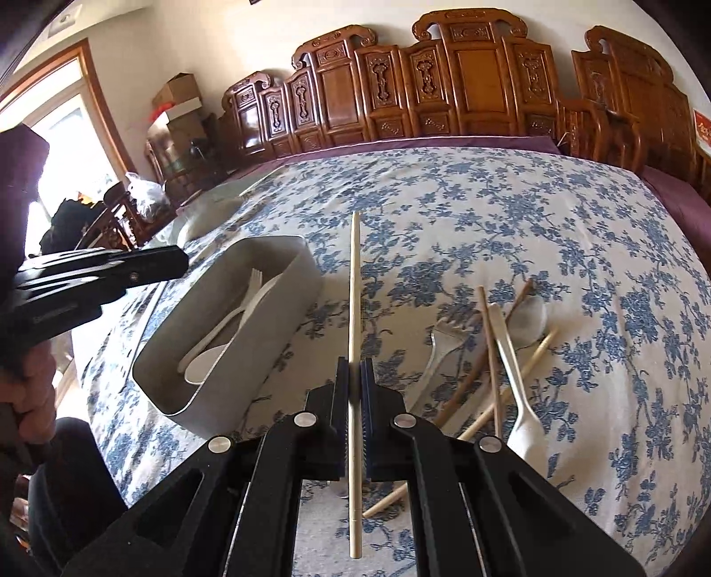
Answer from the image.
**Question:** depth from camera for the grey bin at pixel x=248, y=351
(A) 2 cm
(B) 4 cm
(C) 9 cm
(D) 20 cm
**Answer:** (D) 20 cm

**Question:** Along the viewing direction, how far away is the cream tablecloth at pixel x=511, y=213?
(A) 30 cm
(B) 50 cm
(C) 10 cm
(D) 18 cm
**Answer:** (A) 30 cm

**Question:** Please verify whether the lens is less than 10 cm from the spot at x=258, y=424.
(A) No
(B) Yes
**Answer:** (A) No

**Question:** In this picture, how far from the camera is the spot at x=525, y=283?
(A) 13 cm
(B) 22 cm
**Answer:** (B) 22 cm

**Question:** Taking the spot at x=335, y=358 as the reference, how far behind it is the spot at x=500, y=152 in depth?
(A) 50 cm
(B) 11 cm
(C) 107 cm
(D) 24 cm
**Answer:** (D) 24 cm

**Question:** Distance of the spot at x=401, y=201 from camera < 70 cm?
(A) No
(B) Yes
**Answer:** (B) Yes

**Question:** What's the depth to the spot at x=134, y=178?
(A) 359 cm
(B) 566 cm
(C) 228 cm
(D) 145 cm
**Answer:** (D) 145 cm

